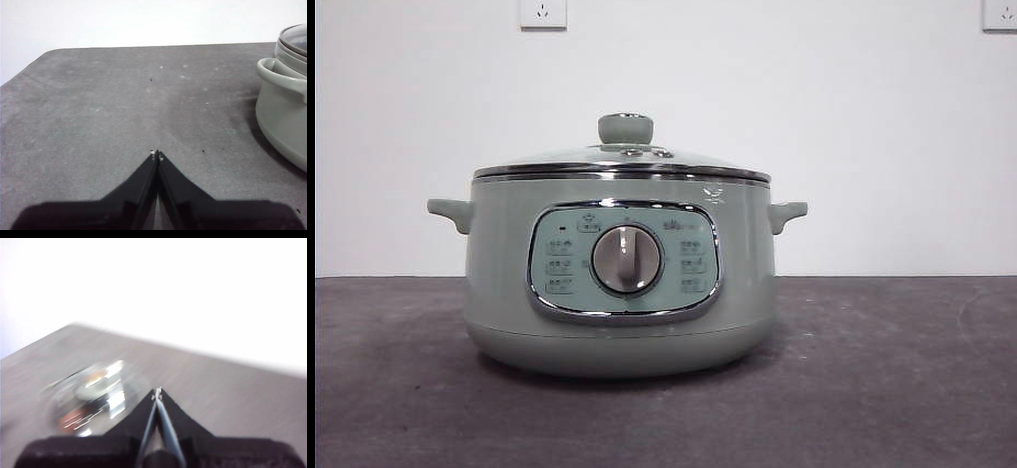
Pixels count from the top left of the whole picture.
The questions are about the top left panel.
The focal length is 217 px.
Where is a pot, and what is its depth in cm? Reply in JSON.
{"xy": [282, 119], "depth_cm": 25.9}
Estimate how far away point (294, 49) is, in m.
0.237
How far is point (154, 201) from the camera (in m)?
0.117
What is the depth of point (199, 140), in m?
0.331
